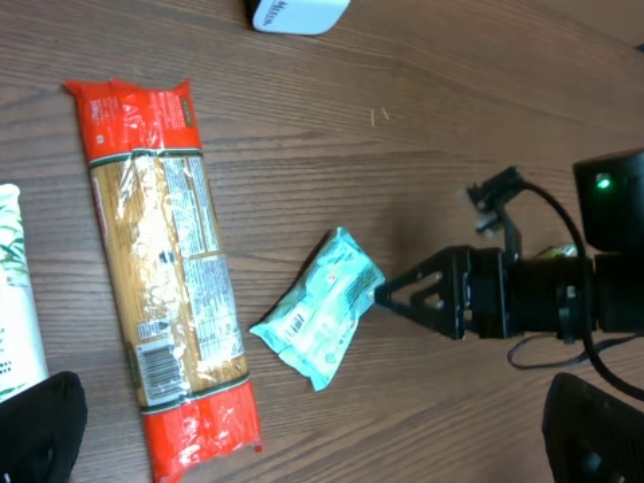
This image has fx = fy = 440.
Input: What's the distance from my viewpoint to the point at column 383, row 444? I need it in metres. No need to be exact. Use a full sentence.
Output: The point at column 383, row 444 is at a depth of 0.43 m.
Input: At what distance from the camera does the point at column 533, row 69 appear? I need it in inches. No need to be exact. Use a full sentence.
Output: The estimated depth of the point at column 533, row 69 from the camera is 25 in.
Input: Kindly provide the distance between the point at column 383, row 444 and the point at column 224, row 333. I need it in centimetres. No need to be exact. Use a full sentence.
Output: As the crow flies, the point at column 383, row 444 to the point at column 224, row 333 is 21 cm.
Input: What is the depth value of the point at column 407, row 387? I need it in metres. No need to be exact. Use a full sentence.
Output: From the viewpoint of this photo, the point at column 407, row 387 is 0.45 m away.
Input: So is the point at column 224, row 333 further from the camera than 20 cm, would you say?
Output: Yes
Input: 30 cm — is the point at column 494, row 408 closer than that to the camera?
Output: No
